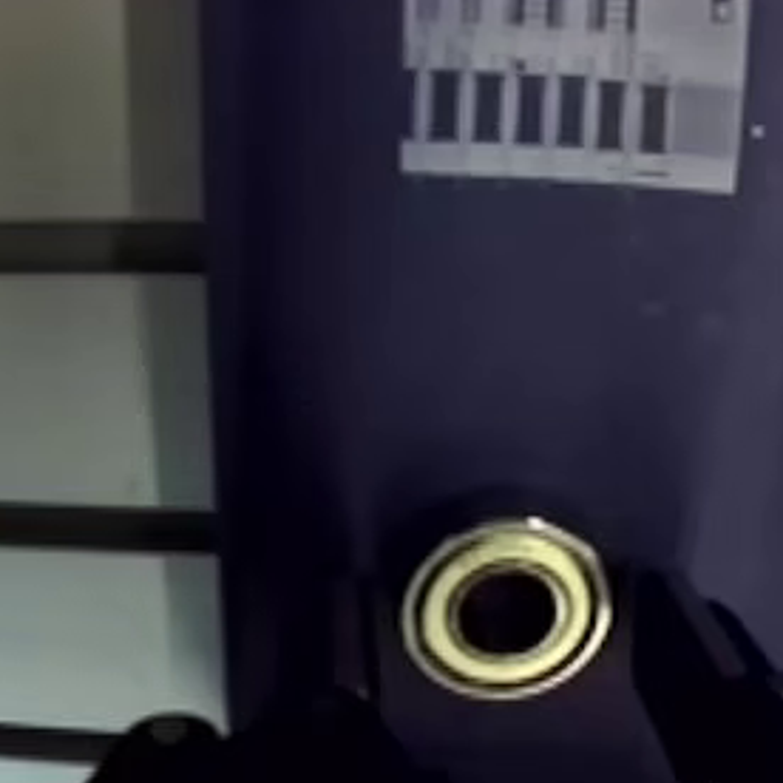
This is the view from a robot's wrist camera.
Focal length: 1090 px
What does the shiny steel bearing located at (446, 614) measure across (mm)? ~33mm
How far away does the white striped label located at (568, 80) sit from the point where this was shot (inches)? ~5.6in
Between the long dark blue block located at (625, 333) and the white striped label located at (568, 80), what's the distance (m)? ~0.040m
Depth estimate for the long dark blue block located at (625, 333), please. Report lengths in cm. ~16.1cm
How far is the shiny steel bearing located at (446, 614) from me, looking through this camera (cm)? ~17.3cm
